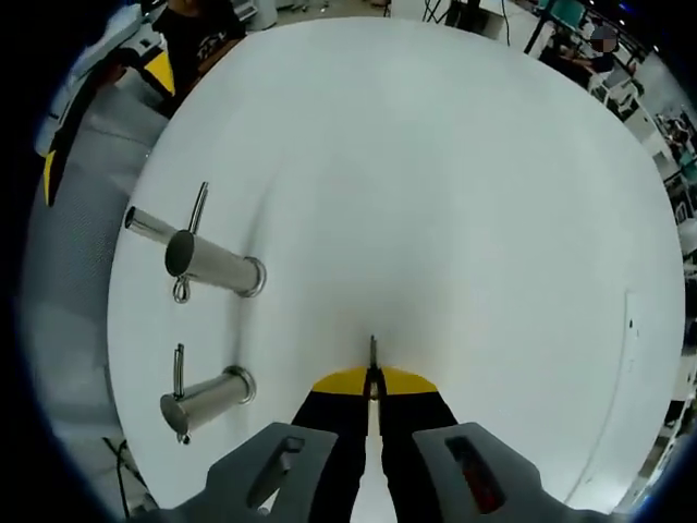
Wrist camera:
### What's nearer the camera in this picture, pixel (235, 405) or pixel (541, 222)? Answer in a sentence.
That would be pixel (235, 405).

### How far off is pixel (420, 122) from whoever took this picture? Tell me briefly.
About 15.5 centimetres.

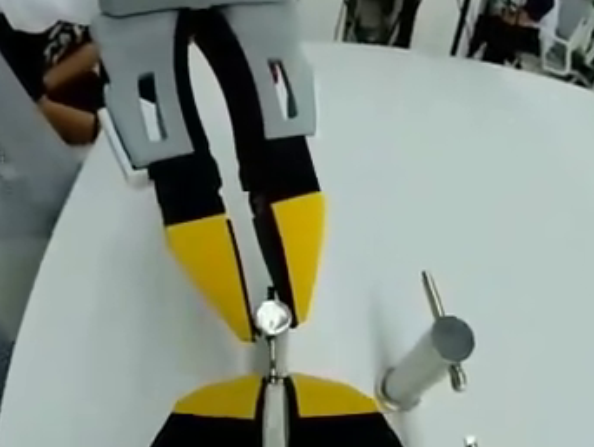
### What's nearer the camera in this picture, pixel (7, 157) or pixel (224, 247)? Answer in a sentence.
That would be pixel (224, 247).

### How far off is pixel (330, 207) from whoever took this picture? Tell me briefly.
About 25.3 centimetres.

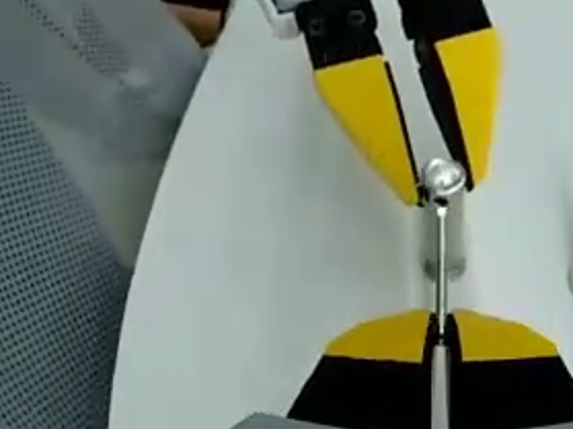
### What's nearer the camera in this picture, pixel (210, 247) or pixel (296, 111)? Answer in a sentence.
That would be pixel (210, 247).

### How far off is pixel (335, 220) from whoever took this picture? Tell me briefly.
About 19.8 centimetres.

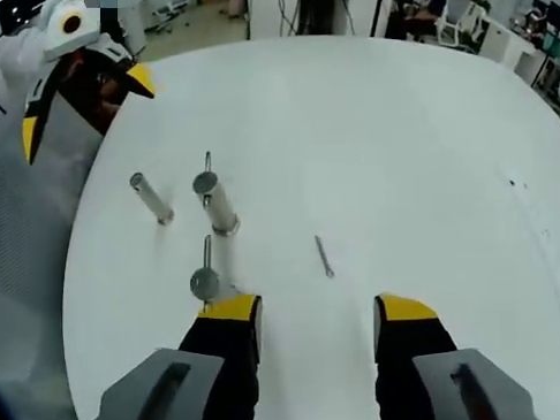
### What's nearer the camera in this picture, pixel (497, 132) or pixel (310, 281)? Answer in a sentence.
That would be pixel (310, 281).

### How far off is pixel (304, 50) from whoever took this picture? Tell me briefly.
About 41.3 centimetres.

